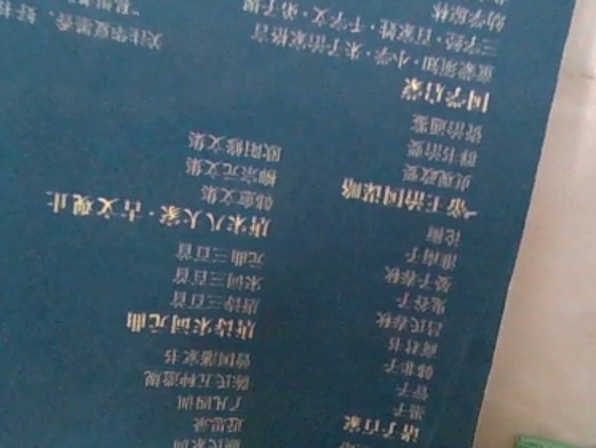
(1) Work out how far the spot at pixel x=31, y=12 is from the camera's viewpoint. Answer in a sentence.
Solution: From where the picture was taken, the spot at pixel x=31, y=12 is about 8.0 centimetres away.
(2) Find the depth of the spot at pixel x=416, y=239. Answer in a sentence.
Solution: The spot at pixel x=416, y=239 appears at a camera distance of 8.4 centimetres.
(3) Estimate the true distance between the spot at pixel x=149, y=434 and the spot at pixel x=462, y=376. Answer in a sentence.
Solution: The segment joining the spot at pixel x=149, y=434 and the spot at pixel x=462, y=376 has a length of 4.5 centimetres.
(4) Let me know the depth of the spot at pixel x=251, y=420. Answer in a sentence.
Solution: From the lens, the spot at pixel x=251, y=420 is about 8.8 centimetres away.
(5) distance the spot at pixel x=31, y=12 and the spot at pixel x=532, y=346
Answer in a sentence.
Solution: distance from the spot at pixel x=31, y=12 to the spot at pixel x=532, y=346 is roughly 7.9 centimetres
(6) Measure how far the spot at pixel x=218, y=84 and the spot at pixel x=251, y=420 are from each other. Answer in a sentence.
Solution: Measured in 3D, the distance from the spot at pixel x=218, y=84 to the spot at pixel x=251, y=420 is 4.5 centimetres.
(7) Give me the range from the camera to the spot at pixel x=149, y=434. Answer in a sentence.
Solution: The camera sees the spot at pixel x=149, y=434 at a depth of 8.7 centimetres.
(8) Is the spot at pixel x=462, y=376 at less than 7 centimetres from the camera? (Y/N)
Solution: N
